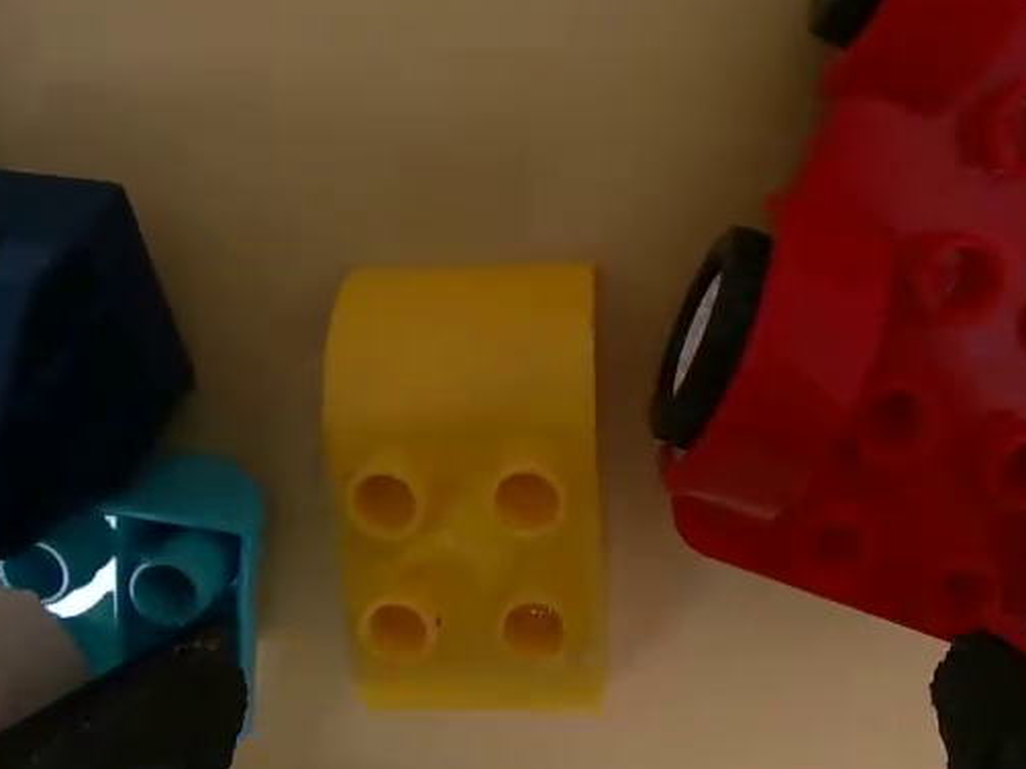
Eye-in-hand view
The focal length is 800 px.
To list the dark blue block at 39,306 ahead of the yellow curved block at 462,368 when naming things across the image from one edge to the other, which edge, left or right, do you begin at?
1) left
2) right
1
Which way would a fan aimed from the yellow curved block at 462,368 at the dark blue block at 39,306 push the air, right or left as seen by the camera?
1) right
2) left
2
